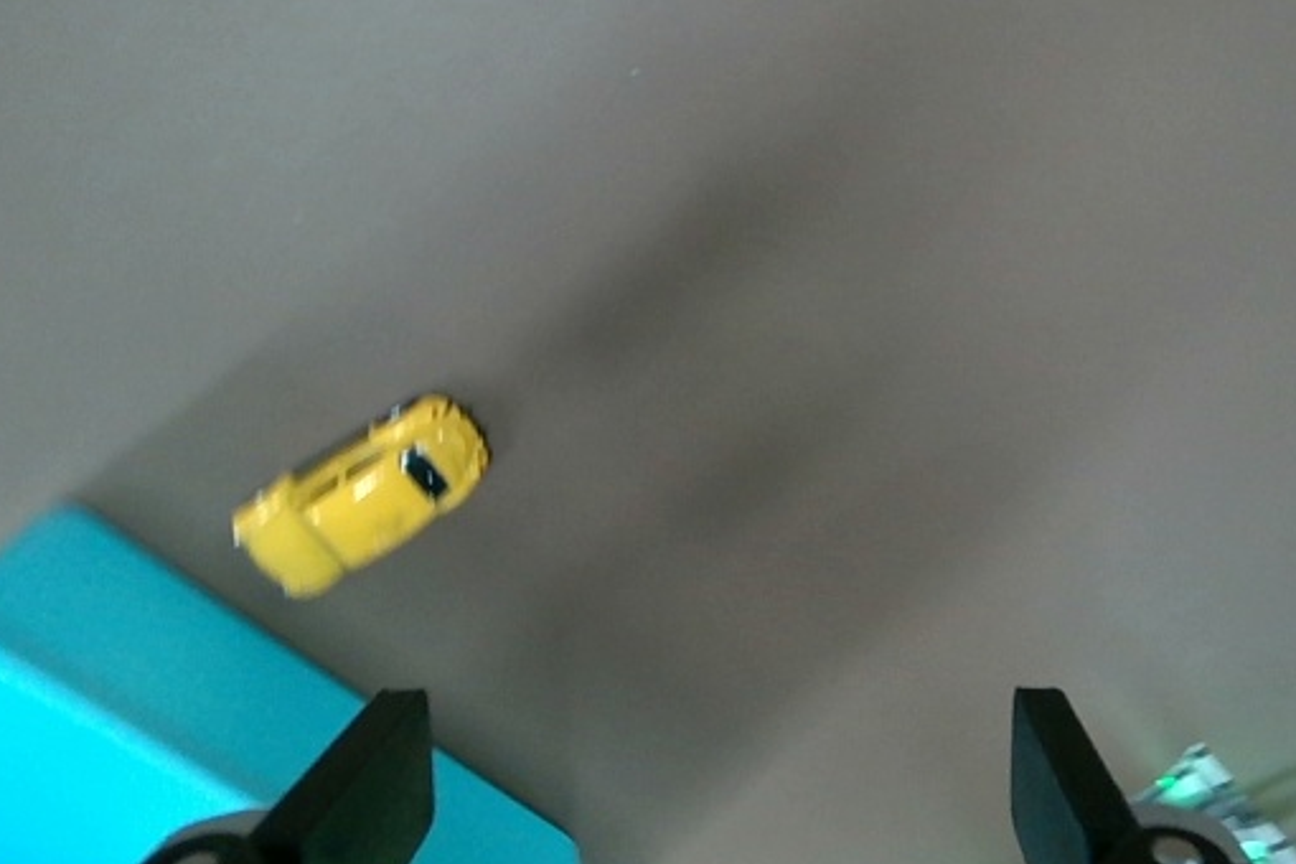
(1) longest dimension the yellow beetle car
Solution: About 11 cm
(2) In the real world, how wide is the yellow beetle car?
Solution: About 5 cm
